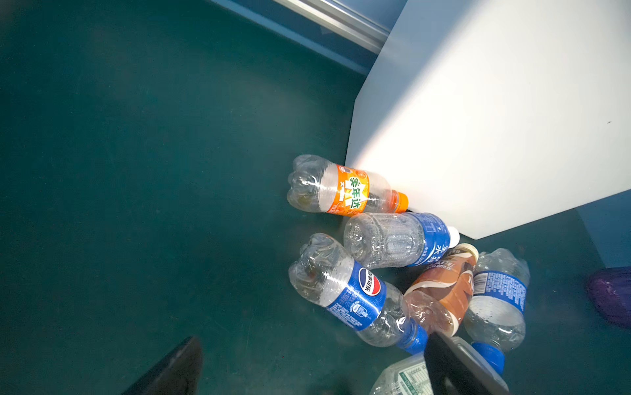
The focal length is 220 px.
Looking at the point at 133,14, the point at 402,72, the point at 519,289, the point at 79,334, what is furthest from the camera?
the point at 133,14

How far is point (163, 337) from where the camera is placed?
18.5 cm

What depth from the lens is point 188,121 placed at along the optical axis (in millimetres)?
268

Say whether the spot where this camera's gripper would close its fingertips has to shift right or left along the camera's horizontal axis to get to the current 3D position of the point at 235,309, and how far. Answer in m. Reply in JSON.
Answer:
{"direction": "left", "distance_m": 0.072}

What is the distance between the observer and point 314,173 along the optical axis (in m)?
0.232

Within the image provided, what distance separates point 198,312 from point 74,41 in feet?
1.091

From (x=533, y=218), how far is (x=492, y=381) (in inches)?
13.36

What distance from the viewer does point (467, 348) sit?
212 mm

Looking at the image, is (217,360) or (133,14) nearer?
(217,360)

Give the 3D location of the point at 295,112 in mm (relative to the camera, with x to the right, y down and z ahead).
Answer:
(-25, -139, 336)

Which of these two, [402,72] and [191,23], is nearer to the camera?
[402,72]

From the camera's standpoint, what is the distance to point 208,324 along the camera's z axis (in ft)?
0.653

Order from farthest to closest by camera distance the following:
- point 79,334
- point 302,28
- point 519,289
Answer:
point 302,28 > point 519,289 > point 79,334

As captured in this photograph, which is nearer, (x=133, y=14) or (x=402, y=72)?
(x=402, y=72)

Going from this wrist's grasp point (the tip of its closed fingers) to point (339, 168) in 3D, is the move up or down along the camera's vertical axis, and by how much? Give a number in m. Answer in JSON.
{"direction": "up", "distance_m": 0.094}

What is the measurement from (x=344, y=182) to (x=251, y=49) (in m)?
0.276

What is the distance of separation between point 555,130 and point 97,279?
15.95 inches

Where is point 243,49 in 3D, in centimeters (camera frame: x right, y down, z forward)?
(-10.9, -23.8, 34.9)

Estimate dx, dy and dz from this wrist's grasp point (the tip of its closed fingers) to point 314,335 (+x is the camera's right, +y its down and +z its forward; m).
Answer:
(0.003, 0.069, 0.132)

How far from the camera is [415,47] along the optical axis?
0.209m

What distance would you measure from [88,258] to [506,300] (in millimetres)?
439

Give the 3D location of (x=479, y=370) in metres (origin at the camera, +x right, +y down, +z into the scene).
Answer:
(0.053, 0.047, 0.069)

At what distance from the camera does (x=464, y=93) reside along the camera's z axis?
176mm

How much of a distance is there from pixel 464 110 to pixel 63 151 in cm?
37.2

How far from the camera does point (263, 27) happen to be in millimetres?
387

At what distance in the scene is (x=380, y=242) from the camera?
8.95 inches

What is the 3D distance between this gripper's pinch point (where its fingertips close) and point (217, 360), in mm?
146
